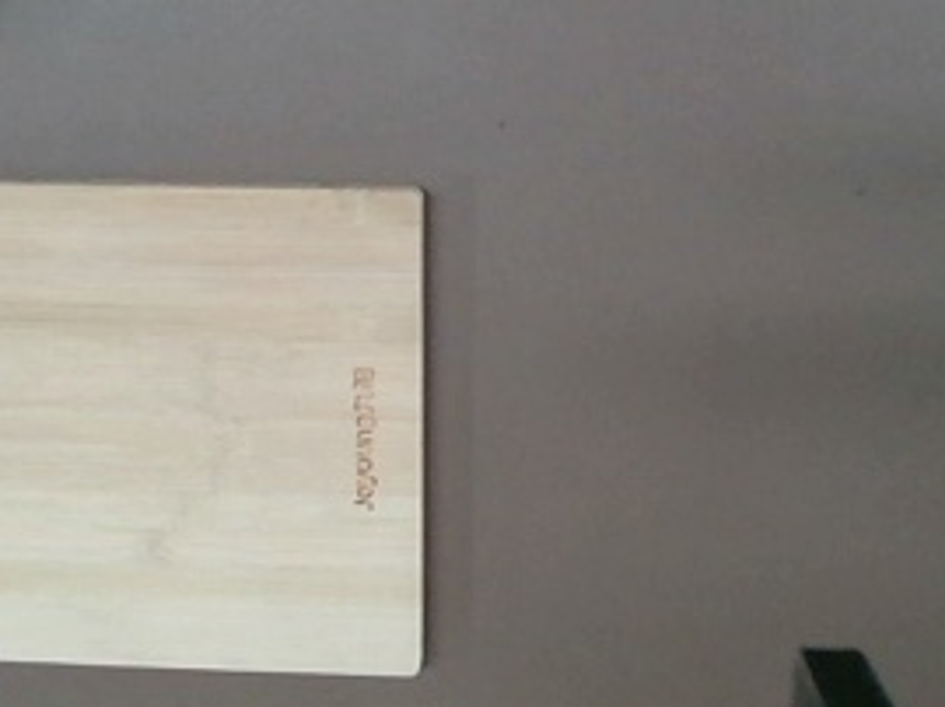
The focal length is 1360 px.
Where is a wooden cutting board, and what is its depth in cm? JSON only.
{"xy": [155, 386], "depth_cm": 64.0}
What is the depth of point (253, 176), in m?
0.63
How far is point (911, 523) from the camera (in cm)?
64.9
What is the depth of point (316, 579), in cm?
65.3
